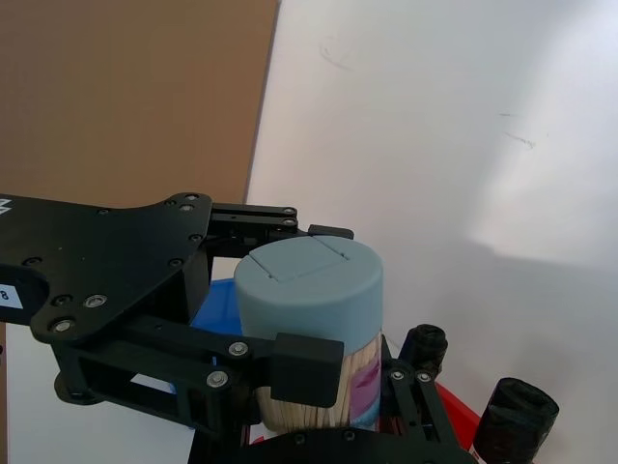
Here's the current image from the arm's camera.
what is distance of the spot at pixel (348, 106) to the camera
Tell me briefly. 66.3 centimetres.
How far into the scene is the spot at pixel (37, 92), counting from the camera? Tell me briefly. Somewhere near 61.9 centimetres.
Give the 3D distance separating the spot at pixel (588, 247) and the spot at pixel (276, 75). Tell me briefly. Around 66.7 centimetres, point to point.
